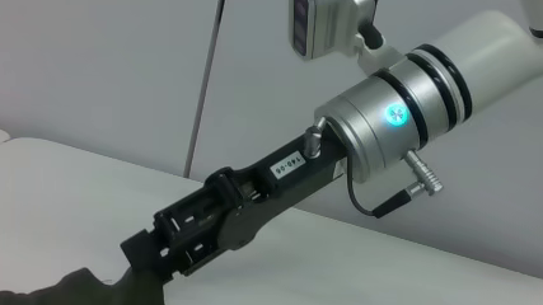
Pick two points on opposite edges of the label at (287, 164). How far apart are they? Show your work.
Actual size: about 2.1 cm
Opposite edges: (274, 172), (302, 157)
Apparent size = sqrt((302 - 274)^2 + (172 - 157)^2) = 32 px
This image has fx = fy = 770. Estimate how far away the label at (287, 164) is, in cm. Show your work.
Depth = focal length * actual size / apparent size = 770 * 2.1 / 32 = 50.5 cm
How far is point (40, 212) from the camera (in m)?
0.623
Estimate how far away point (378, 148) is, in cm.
49.7
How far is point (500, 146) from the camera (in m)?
0.719
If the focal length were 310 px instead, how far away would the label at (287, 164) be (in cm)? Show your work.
Depth = focal length * actual size / apparent size = 310 * 2.1 / 32 = 20.3 cm
